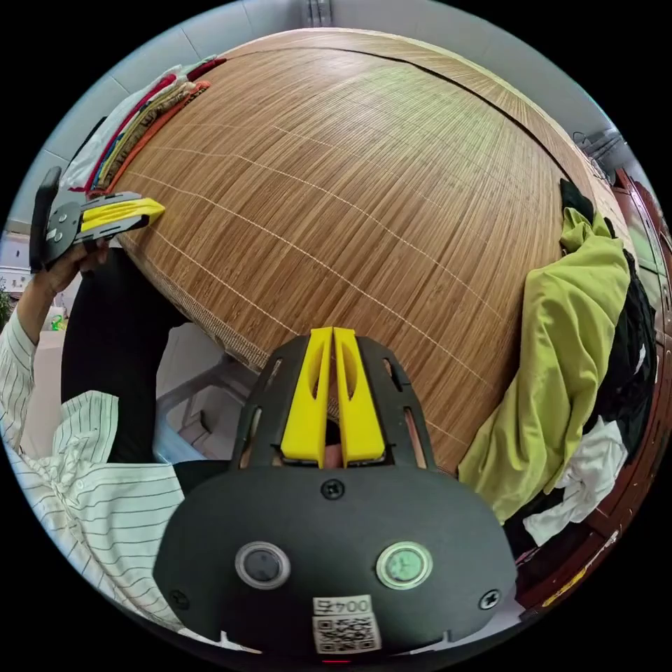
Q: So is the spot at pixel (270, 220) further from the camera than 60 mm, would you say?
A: yes
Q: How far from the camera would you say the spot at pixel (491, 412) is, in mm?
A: 169
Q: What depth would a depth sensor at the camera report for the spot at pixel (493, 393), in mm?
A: 168
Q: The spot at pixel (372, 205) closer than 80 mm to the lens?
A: no
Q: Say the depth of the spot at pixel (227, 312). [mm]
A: 164
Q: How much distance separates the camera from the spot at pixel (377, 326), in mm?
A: 165
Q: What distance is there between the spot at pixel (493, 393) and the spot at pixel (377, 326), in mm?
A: 151
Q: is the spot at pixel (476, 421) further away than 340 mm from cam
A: no
